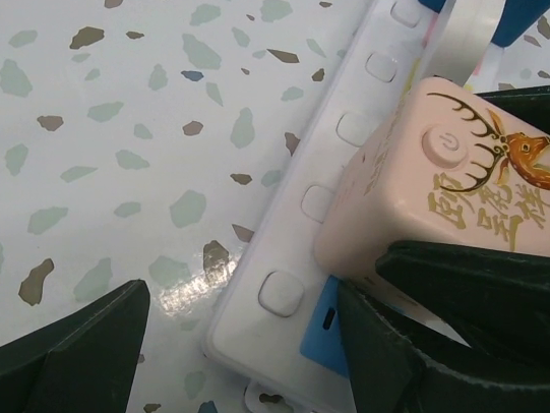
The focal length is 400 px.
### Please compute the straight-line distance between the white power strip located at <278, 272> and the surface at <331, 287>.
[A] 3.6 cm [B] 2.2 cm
[B] 2.2 cm

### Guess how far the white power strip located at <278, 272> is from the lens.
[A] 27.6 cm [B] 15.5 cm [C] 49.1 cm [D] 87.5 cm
[B] 15.5 cm

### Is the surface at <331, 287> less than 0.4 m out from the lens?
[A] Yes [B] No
[A] Yes

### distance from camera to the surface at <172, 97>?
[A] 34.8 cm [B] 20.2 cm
[B] 20.2 cm

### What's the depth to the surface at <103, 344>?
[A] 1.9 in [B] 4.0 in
[B] 4.0 in

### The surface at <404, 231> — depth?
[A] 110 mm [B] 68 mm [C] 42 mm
[A] 110 mm

